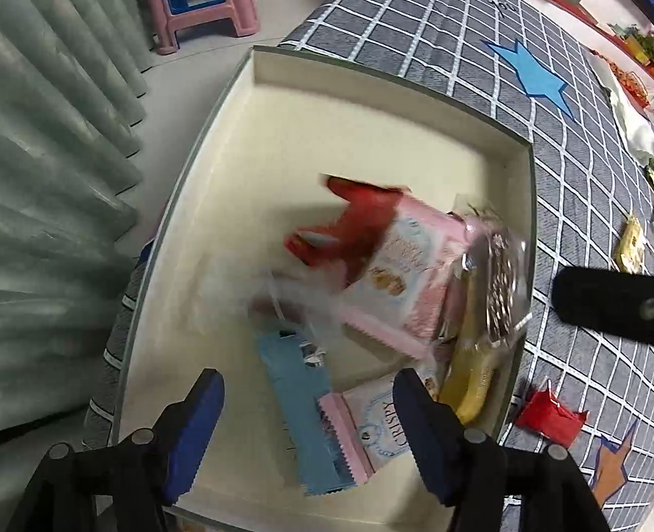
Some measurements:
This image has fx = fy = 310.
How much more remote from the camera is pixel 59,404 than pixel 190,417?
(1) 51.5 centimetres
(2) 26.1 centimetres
2
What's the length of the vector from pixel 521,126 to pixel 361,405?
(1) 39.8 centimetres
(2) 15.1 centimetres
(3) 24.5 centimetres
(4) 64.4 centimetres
3
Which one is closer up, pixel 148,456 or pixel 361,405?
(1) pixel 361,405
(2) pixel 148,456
2
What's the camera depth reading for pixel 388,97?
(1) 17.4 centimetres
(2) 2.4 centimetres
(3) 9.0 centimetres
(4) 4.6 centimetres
1
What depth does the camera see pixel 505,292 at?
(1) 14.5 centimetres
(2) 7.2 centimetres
1
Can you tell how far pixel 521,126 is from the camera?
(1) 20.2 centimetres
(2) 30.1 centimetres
1
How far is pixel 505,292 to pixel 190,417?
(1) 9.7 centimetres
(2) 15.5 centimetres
2
